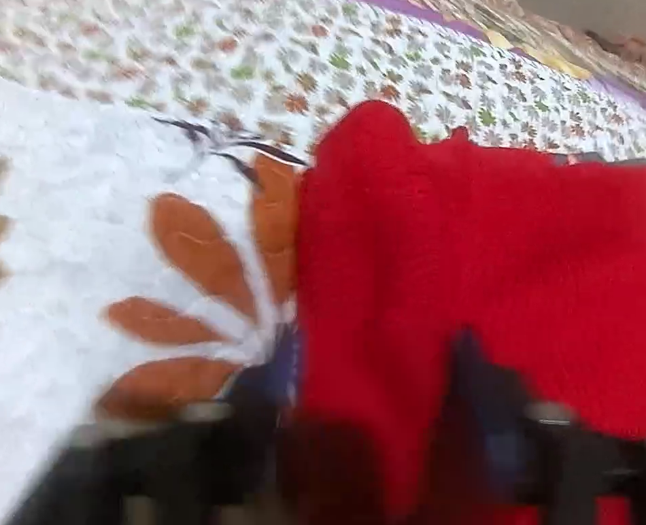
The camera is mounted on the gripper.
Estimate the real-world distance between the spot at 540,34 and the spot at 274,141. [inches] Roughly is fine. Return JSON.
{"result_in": 44}
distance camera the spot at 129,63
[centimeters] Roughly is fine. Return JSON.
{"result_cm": 19}
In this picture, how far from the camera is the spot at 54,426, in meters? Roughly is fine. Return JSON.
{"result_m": 0.11}
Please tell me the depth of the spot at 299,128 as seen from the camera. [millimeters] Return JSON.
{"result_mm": 195}
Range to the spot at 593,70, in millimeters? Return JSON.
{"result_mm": 891}
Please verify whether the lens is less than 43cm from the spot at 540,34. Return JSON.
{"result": false}
